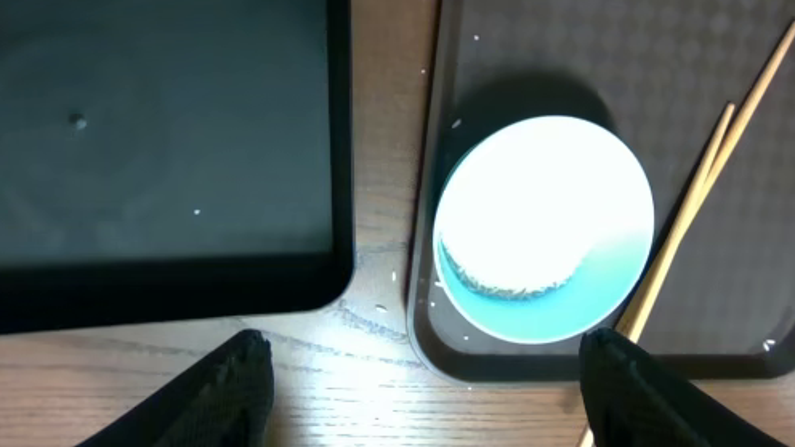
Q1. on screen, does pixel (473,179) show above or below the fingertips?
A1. Above.

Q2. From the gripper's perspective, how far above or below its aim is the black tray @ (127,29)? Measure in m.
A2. 0.023 up

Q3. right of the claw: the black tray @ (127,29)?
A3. No.

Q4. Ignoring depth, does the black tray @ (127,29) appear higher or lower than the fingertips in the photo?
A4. Higher.

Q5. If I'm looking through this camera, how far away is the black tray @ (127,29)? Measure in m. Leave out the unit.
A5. 0.255

